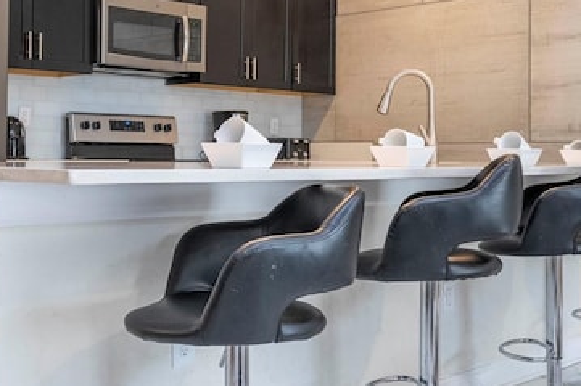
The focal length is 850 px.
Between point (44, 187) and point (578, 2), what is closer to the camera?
point (44, 187)

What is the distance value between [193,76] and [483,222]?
3.34 metres

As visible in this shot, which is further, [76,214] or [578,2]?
[578,2]

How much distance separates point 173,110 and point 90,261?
361 cm

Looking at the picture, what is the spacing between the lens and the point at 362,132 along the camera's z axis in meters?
6.30

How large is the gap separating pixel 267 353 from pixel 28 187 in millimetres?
1002

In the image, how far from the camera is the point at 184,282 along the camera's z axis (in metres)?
2.21

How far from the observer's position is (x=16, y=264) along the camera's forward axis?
2008 millimetres

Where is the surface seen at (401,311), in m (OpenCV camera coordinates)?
(0.41, 0.43, 3.17)

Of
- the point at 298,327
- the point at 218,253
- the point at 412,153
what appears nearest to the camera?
the point at 298,327

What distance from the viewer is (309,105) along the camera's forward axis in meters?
6.65

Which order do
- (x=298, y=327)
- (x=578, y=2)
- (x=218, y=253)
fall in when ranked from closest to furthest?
(x=298, y=327)
(x=218, y=253)
(x=578, y=2)

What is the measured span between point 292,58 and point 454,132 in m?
1.27

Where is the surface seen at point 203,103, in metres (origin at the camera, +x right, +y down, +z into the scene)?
(-0.61, -0.63, 5.91)

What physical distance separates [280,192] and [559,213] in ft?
3.13

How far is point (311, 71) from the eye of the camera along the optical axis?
624 centimetres

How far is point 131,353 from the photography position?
2.28m

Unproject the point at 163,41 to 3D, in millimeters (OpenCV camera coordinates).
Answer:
(-768, -919, 5065)

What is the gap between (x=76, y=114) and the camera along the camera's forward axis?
5.00 metres

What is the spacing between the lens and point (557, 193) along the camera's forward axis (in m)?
2.89

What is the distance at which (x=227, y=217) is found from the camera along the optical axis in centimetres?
255

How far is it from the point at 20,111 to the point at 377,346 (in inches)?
109

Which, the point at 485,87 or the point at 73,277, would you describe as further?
the point at 485,87
